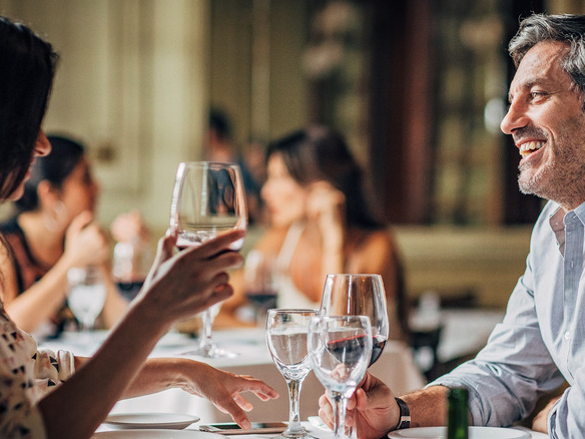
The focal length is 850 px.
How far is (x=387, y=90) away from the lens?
21.6 ft

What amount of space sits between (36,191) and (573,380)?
2.60 m

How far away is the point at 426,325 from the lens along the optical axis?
4.96 m

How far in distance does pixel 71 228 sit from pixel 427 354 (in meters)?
2.49

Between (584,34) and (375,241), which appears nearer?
(584,34)

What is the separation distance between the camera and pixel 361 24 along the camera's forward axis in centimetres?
665

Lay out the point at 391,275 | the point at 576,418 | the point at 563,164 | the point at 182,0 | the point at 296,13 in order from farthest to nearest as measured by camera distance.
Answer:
the point at 296,13, the point at 182,0, the point at 391,275, the point at 563,164, the point at 576,418

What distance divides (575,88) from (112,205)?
4.23m

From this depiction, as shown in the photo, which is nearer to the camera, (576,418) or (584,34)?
(576,418)

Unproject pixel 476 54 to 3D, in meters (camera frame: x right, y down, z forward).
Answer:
(1.41, -1.27, 6.47)

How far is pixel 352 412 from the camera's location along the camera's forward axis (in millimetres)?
1300

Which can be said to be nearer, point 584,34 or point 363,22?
point 584,34

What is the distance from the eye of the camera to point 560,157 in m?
1.60

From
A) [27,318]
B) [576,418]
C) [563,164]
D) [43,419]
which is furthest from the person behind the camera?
[27,318]

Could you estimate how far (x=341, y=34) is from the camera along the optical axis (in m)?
6.70

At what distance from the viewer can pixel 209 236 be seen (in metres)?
1.23

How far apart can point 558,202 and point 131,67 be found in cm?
432

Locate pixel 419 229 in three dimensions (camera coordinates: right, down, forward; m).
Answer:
(0.95, 0.07, 6.36)

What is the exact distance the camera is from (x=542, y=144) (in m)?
1.65

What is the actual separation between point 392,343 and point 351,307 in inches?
54.1

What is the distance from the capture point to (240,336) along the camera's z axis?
2.65 meters

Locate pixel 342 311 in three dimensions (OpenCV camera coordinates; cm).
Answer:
(7, 13, 119)

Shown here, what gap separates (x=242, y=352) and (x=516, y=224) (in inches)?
185
